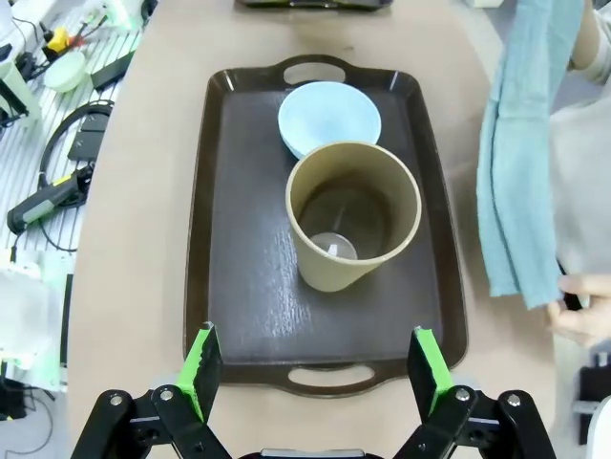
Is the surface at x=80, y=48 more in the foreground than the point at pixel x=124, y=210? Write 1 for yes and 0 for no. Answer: 0
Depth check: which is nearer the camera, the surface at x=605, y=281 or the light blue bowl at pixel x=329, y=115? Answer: The surface at x=605, y=281
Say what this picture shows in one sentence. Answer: A gripper with green-edged fingers faces a dark brown tray holding a tan cup and a light blue bowl, while a person holds a blue-green cloth at the right.
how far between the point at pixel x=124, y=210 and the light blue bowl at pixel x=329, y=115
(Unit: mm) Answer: About 269 mm
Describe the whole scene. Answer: A dark tray with two handles sits on a beige table, with a tan cup and a light blue bowl on it. A person at the right holds up a blue-green cloth, and cables and other equipment are cluttered at the left. Two black gripper fingers with bright green edges reach in from the bottom.
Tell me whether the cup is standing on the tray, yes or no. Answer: Yes, it is.
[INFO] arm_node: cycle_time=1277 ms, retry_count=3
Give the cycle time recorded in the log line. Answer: 1277 ms
